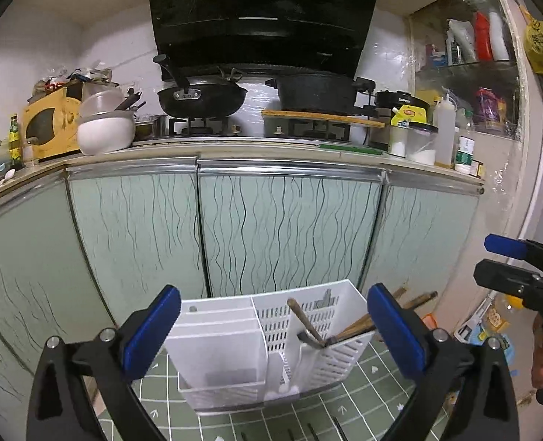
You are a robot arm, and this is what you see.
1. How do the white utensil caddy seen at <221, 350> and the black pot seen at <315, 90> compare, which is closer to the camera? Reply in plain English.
It looks like the white utensil caddy is nearer.
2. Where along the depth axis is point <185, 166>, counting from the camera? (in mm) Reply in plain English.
Close to 486 millimetres.
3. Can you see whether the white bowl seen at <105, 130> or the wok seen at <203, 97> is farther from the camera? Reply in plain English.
I'd go with the wok.
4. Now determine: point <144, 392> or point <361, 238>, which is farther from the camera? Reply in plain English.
The farther one is point <361, 238>.
